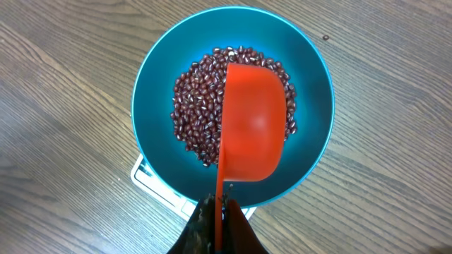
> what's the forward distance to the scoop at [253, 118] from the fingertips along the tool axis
Close to 0.7 inches.
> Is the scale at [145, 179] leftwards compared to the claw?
yes
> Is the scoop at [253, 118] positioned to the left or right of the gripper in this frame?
Right, I think.
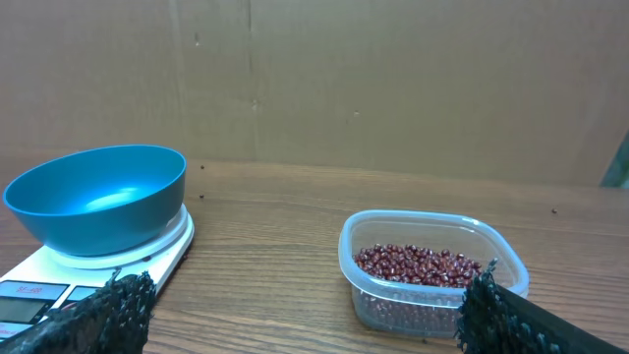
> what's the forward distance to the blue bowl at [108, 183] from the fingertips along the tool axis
Close to 11.6 inches.
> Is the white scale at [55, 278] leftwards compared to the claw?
yes
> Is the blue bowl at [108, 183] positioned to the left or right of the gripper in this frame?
Left, I think.
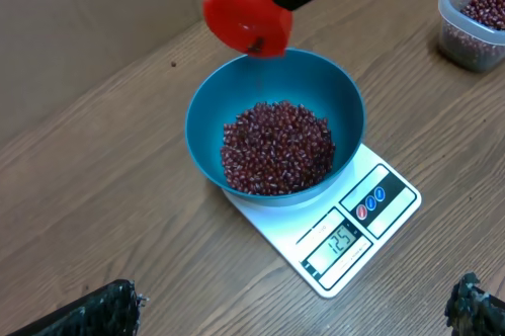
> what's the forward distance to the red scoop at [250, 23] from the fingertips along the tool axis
Close to 7.4 inches.
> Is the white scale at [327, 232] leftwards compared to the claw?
no
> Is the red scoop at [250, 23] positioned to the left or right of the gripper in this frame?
Left, I think.
